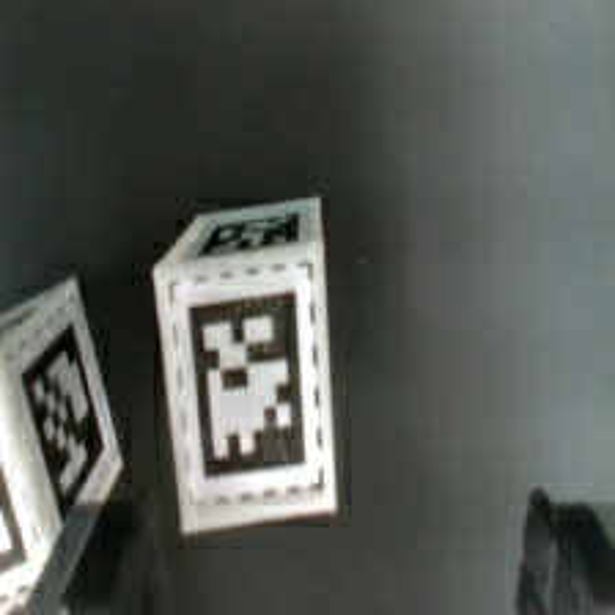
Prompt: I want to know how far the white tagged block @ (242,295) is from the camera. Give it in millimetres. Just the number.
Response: 80

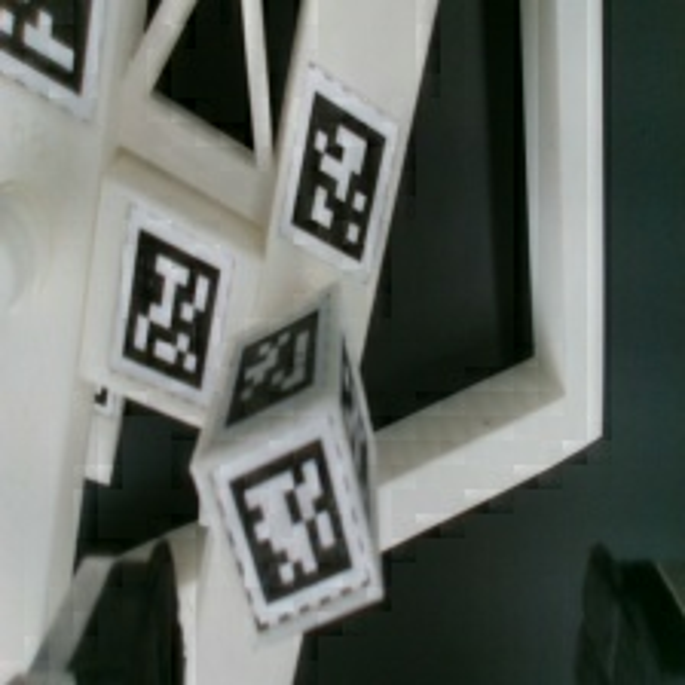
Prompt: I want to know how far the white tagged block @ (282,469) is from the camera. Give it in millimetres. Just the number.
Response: 95

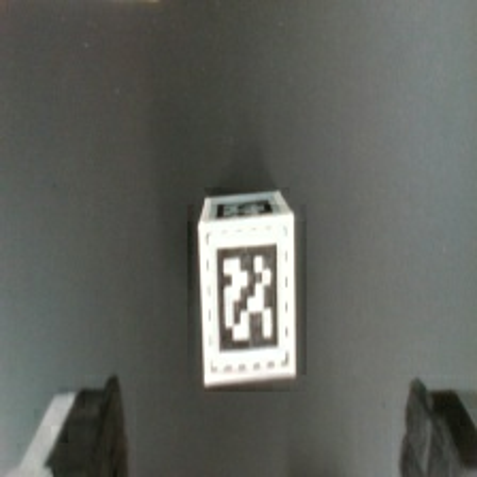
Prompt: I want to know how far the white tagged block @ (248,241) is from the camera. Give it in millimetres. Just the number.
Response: 109

